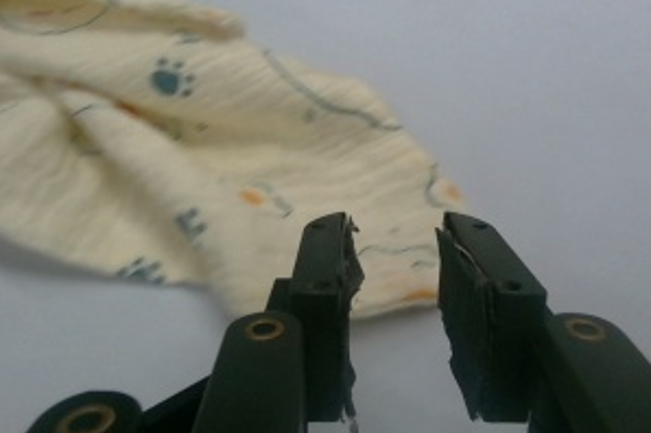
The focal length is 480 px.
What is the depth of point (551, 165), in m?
0.214
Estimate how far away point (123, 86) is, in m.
0.186
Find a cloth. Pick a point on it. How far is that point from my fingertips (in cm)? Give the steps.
Where the fingertips would meet: at (392, 252), depth ~ 11.2 cm
Cloth: at (149, 147), depth ~ 18.1 cm
Ahead = object depth - fingertip depth = 18.1 - 11.2 = 6.9 cm
Right of the fingertips ~ -8.7 cm
Down from the fingertips ~ -3.6 cm
Distance = sqrt(ahead**2 + right**2 + down**2) = sqrt(6.9**2 + (-8.7)**2 + (-3.6)**2) = 11.7 cm
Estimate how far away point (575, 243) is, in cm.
19.3
